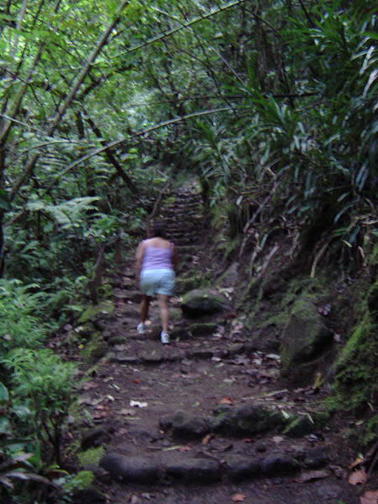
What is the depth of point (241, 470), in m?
3.32
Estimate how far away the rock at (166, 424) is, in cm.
394.5
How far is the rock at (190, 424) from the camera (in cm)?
382.2
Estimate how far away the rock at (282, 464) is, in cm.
332.8
